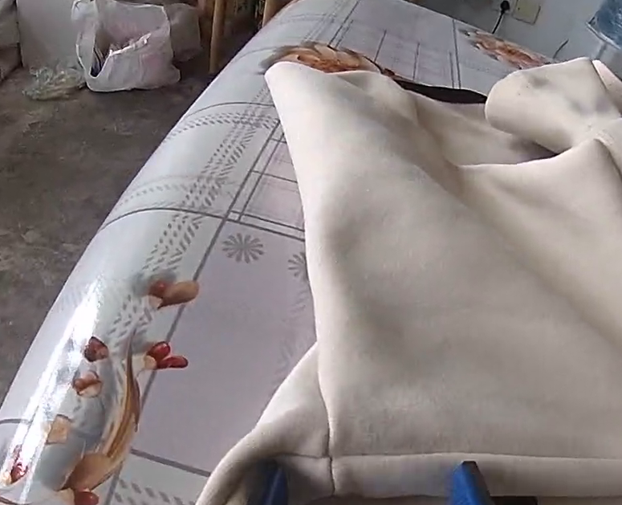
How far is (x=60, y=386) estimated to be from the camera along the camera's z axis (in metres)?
0.14

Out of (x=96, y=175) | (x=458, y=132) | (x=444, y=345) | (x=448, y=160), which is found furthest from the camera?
(x=96, y=175)

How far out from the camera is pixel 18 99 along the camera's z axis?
1179 millimetres

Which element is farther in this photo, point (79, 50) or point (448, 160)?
point (79, 50)

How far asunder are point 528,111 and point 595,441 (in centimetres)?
19.0

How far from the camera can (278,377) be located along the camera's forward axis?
14.7 centimetres

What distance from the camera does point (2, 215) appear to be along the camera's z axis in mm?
862

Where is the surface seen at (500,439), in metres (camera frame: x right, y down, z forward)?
(0.053, 0.051, 0.124)

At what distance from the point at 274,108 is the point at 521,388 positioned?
0.19 m

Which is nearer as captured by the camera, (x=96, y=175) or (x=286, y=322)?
(x=286, y=322)

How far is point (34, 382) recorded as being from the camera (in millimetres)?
143

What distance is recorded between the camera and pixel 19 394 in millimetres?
142

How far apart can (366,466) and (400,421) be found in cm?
1.5

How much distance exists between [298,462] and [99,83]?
1309mm

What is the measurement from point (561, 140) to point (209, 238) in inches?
7.30

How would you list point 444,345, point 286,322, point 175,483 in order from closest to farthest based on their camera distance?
point 175,483 → point 444,345 → point 286,322

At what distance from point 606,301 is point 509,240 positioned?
0.05 meters

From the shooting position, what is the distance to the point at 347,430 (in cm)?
12.1

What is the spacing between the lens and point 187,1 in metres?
1.49

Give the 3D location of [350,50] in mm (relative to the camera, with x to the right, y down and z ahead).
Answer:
(26, -153, 348)

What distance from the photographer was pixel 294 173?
222 millimetres

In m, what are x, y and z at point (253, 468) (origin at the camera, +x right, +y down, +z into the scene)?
(-0.015, 0.052, 0.112)
